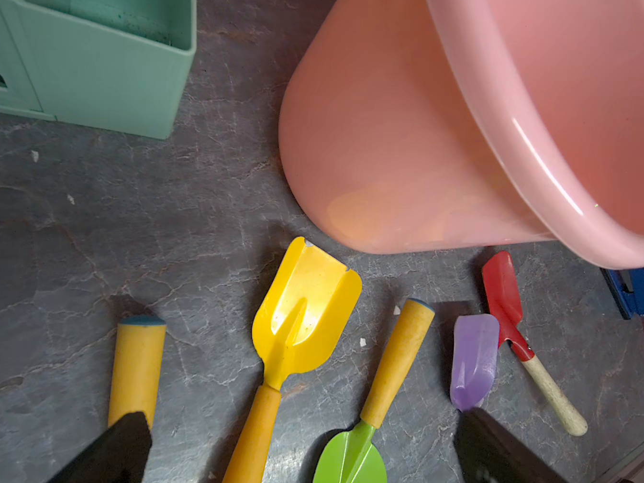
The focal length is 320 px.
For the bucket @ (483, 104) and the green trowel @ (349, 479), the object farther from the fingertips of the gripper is the green trowel.
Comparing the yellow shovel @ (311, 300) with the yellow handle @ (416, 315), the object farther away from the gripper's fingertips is the yellow handle.
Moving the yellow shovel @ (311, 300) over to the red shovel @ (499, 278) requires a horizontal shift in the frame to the right.
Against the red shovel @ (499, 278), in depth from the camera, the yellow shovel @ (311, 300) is closer.
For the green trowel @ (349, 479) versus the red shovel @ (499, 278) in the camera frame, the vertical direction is down.
